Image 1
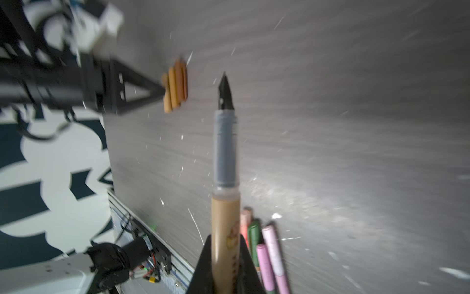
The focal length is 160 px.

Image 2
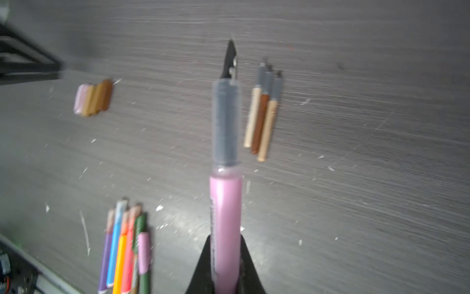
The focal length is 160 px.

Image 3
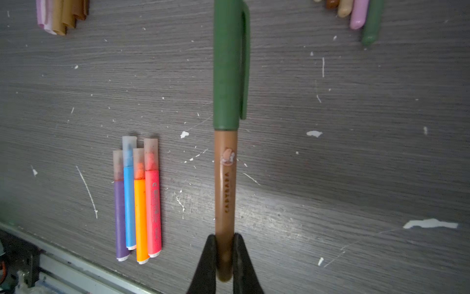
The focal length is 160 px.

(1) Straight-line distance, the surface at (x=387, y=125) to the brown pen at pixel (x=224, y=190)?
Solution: ~15.3 centimetres
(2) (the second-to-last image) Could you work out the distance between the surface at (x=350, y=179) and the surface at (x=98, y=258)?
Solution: ~44.2 centimetres
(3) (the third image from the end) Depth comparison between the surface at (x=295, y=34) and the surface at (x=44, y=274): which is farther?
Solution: the surface at (x=44, y=274)
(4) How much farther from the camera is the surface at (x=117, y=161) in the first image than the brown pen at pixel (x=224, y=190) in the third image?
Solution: 46.8 centimetres
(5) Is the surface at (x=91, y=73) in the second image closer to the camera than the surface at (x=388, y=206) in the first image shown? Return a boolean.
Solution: false
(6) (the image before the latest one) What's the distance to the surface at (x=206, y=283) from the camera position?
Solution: ~6.0 centimetres
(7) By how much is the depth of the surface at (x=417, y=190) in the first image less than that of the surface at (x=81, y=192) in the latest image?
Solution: 11.6 centimetres
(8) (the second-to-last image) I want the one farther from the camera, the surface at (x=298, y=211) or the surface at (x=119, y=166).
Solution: the surface at (x=119, y=166)
